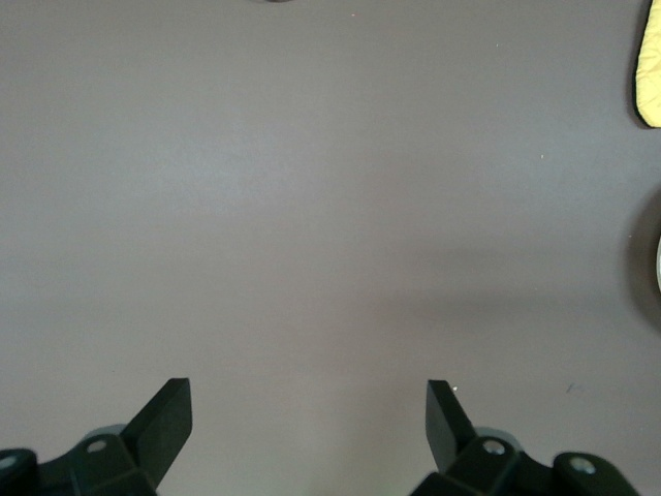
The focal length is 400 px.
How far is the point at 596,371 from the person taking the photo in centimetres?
65.1

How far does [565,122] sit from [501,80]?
0.118m

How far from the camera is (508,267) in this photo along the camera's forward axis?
635mm

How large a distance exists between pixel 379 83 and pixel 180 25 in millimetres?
318

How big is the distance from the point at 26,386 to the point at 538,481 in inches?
33.57

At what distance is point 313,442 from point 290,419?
0.189 ft

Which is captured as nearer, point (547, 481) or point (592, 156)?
point (547, 481)

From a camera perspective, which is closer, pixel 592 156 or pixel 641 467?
pixel 592 156

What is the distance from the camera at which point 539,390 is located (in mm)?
659

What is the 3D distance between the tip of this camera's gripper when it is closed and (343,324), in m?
0.496

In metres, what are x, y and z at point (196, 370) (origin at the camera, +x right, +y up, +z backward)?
(-0.232, -0.200, -0.677)

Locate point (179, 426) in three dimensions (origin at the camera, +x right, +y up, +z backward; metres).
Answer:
(-0.055, -0.062, -0.141)

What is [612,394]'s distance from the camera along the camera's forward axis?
2.149 ft

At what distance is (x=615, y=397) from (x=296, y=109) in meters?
0.697

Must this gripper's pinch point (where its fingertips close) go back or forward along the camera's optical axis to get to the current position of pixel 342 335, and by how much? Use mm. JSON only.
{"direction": "forward", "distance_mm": 495}

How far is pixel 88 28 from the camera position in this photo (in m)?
0.613

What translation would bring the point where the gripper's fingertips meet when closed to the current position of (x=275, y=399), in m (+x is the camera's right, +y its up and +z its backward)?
(-0.089, -0.187, -0.513)

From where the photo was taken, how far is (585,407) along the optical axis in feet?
2.163

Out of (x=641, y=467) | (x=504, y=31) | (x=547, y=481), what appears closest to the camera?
(x=547, y=481)

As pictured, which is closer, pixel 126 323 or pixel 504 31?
pixel 504 31

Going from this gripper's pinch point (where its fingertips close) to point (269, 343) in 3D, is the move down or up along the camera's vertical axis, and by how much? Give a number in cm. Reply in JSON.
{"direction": "down", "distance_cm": 8.9}

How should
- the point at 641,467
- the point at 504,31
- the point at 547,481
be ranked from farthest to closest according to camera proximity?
the point at 641,467
the point at 504,31
the point at 547,481

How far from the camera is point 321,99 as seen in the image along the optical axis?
24.13 inches

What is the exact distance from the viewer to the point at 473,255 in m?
0.634

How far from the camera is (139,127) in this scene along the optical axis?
2.063 ft

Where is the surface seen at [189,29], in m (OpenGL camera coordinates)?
(-0.221, 0.341, -0.608)

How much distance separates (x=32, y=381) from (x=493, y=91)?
902mm
